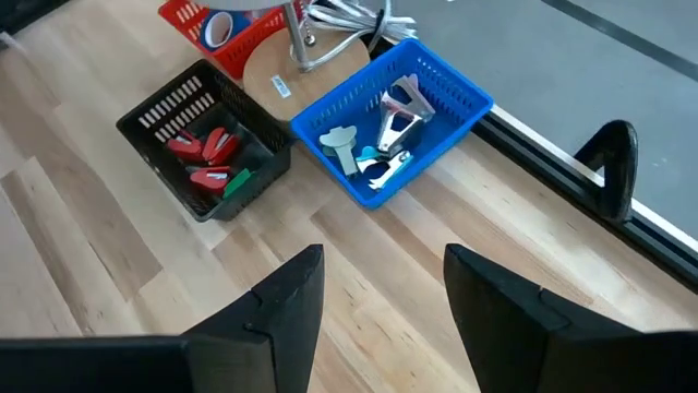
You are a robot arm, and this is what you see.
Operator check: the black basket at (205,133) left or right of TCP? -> left
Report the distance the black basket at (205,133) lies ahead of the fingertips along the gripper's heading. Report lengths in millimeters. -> 298 mm
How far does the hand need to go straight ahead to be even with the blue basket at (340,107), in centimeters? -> 26.4 cm
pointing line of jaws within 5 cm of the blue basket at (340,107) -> yep
